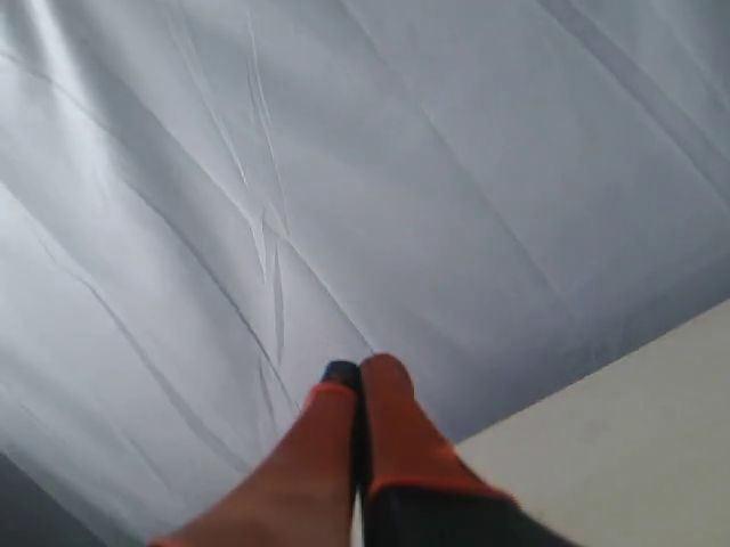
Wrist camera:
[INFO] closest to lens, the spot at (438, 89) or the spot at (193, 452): The spot at (438, 89).
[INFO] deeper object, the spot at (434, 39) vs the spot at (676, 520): The spot at (434, 39).
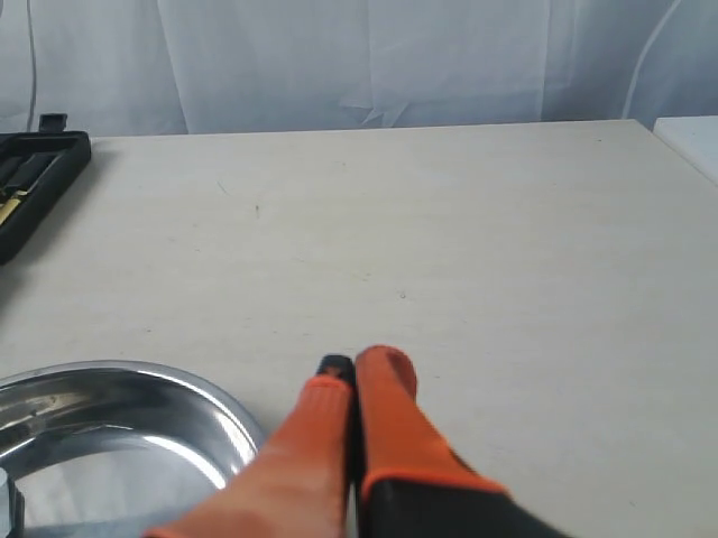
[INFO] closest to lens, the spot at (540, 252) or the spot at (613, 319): The spot at (613, 319).
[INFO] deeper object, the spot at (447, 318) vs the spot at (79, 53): The spot at (79, 53).
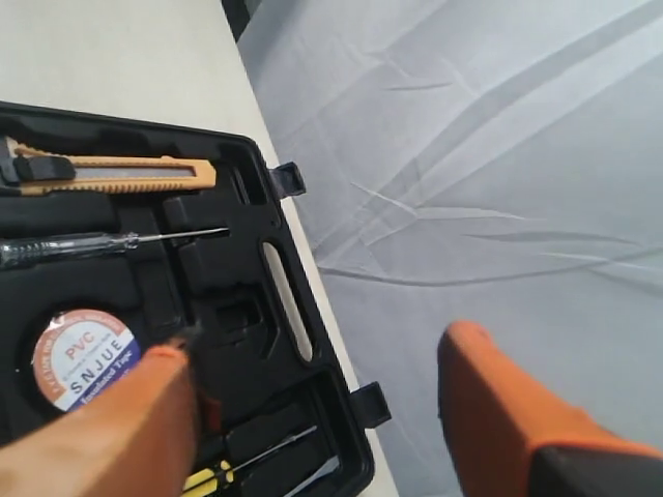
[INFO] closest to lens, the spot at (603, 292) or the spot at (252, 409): The spot at (252, 409).
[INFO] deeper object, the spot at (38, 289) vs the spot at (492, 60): The spot at (492, 60).
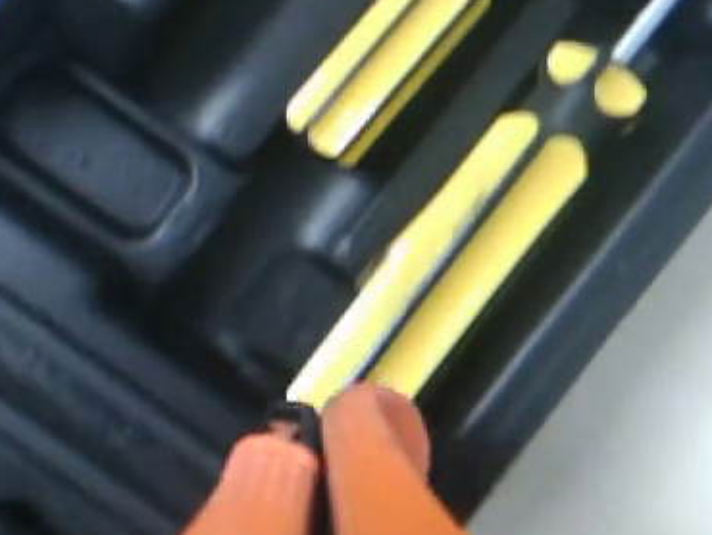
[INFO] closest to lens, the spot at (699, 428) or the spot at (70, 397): The spot at (70, 397).
